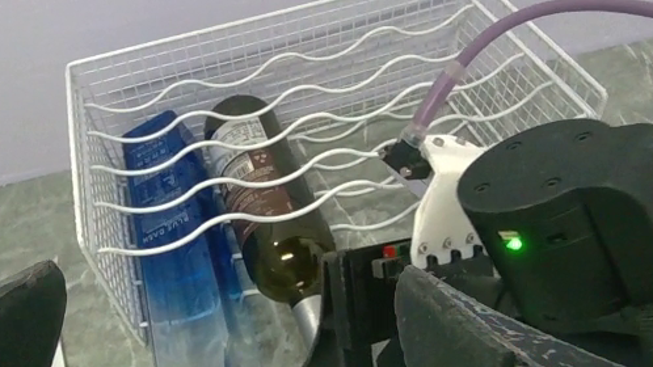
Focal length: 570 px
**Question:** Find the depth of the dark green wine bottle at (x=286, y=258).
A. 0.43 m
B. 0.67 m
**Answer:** A

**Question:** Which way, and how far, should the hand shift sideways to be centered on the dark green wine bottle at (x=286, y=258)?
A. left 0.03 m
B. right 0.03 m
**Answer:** B

